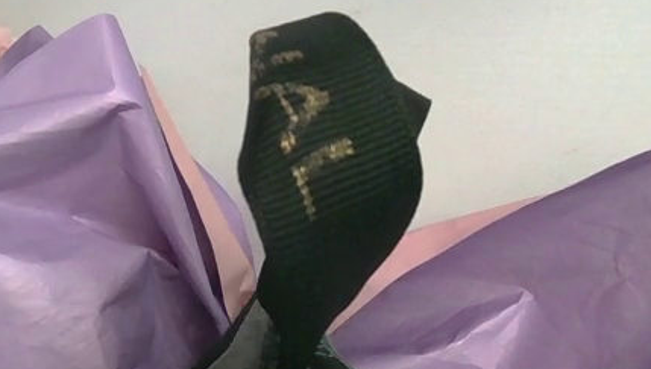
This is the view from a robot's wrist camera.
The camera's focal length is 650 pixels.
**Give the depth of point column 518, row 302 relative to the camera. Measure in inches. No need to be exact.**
7 inches.

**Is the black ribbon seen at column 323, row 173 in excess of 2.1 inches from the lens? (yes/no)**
Yes.

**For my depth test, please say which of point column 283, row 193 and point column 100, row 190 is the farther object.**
Point column 100, row 190.

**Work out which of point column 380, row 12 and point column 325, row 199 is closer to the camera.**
Point column 325, row 199.

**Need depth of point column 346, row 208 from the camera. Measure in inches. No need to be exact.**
3 inches.

